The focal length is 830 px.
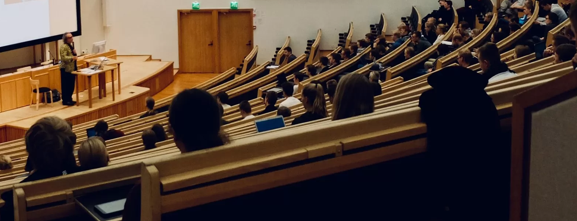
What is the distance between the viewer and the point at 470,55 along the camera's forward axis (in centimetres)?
521

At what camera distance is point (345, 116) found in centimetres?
307

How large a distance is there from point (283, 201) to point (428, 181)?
55cm

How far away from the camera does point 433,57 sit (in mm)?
9617

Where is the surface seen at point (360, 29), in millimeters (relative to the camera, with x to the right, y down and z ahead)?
(1366, -1535, 15837)

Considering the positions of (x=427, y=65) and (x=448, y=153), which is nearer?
(x=448, y=153)

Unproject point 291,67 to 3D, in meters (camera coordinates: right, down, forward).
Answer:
(0.05, -0.66, 12.77)

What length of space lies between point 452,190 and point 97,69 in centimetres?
992

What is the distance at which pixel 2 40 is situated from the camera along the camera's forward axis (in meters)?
12.8

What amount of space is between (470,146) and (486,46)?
1.27m

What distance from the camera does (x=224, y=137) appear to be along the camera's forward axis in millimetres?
2531

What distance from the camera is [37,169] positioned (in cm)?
330

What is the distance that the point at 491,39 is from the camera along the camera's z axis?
31.9ft

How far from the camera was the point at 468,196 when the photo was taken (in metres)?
2.72

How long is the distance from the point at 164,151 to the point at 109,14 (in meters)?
11.3

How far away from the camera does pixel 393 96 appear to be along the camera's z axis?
5.13 meters

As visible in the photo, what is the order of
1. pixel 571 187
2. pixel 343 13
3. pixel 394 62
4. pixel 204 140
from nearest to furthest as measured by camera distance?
pixel 571 187, pixel 204 140, pixel 394 62, pixel 343 13

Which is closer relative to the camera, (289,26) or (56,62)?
(56,62)

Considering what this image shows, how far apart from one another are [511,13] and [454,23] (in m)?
1.59

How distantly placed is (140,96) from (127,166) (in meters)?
10.3

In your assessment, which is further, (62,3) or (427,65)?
(62,3)

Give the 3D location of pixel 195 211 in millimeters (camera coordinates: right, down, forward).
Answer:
(-261, 285, 2353)

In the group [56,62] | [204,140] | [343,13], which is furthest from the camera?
[343,13]
